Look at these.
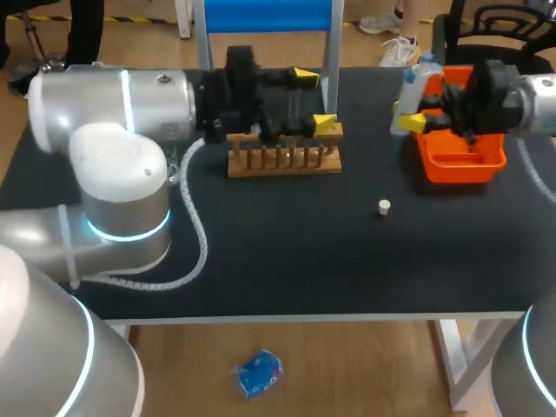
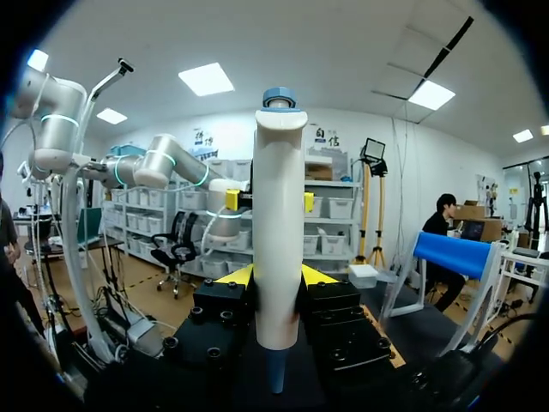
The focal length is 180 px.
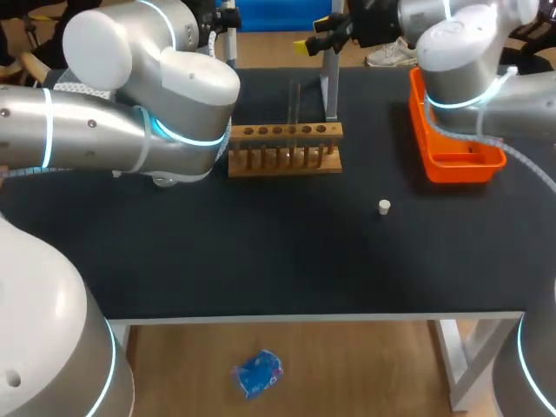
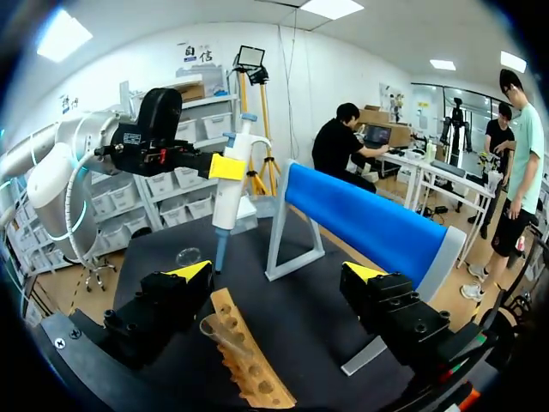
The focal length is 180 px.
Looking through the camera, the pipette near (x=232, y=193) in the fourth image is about 0.7 feet away.
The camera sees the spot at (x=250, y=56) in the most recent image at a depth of 4.1 feet.
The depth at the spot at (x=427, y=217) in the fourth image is 5.4 feet.
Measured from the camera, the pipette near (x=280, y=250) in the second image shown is 0.3 feet away.
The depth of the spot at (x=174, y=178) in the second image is 7.7 feet.
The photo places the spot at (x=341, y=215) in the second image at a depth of 6.4 feet.
